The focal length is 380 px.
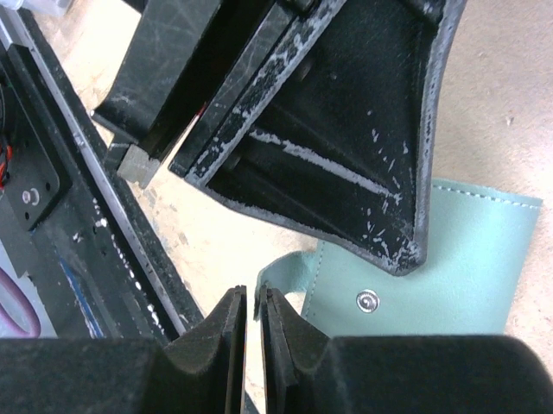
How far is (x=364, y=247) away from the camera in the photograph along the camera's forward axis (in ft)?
0.401

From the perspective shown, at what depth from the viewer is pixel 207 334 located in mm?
91

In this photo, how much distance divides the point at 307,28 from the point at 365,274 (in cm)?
10.3

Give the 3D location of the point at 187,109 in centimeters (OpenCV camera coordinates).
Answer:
(-2.0, -2.2, 8.2)

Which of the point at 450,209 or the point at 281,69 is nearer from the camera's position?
the point at 281,69

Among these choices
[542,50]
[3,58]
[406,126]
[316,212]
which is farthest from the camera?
[3,58]

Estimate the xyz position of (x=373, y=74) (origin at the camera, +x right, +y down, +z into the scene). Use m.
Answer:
(0.022, -0.031, 0.088)

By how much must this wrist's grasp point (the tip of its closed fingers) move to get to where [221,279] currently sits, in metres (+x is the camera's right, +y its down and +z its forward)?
(-0.023, 0.005, 0.072)

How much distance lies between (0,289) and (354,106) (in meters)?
0.380

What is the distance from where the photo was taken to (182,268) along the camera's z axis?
0.231 m

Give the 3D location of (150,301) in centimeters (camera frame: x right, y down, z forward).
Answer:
(-8.4, 6.3, 24.4)

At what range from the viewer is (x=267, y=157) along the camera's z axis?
0.346ft

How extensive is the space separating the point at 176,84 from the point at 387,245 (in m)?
0.082

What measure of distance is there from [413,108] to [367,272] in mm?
75

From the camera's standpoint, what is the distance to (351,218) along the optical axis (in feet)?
0.380

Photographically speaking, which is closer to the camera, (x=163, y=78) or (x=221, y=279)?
(x=163, y=78)

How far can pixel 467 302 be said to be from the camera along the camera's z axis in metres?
0.135

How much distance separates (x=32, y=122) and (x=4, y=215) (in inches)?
3.89

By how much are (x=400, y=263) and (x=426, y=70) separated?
0.215 feet

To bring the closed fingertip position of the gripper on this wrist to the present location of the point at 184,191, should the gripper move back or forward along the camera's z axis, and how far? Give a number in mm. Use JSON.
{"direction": "forward", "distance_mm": 78}

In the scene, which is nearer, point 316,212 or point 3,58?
point 316,212

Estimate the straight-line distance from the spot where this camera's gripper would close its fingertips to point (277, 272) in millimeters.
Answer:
23

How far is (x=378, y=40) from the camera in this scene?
0.273 ft

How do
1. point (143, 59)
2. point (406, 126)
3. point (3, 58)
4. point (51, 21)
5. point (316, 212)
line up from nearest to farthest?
point (143, 59) < point (406, 126) < point (316, 212) < point (51, 21) < point (3, 58)

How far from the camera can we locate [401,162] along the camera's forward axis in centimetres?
10.1

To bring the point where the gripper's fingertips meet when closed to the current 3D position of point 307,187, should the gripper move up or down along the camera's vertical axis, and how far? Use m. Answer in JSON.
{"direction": "up", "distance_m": 0.043}

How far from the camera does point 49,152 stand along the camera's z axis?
270mm
